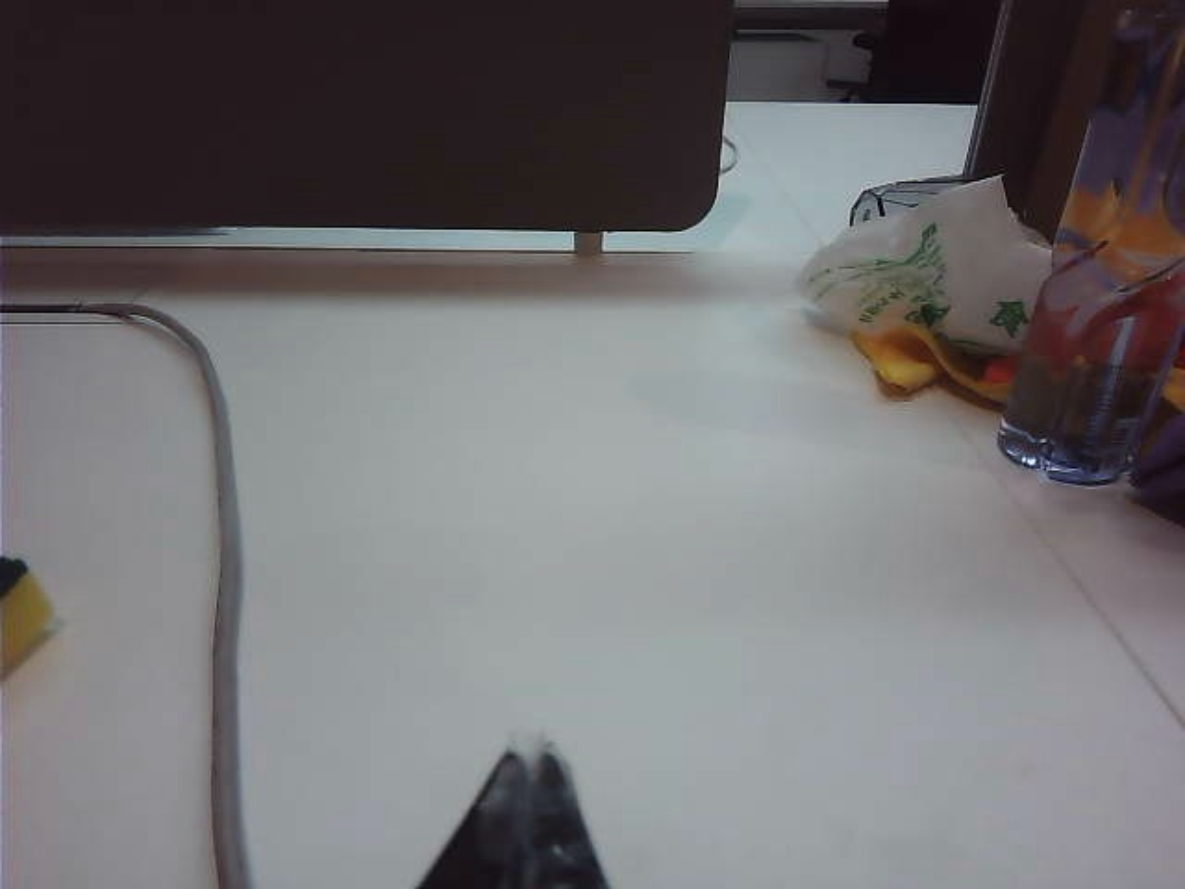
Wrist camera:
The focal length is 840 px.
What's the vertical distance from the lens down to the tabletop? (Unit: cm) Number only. 22.5
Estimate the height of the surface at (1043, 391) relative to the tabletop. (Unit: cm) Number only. 3.9
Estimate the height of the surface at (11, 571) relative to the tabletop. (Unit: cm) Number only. 3.2
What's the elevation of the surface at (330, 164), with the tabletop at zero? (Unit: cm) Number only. 7.3
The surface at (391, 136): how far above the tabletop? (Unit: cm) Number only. 9.3
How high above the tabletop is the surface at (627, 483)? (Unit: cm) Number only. 0.0
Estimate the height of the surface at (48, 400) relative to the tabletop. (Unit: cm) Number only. 0.0
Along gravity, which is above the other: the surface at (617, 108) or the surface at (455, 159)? surface at (617, 108)
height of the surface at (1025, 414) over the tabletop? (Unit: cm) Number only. 2.3
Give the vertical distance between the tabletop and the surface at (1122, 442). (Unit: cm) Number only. 2.4
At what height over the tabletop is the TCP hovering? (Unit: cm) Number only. 14.3
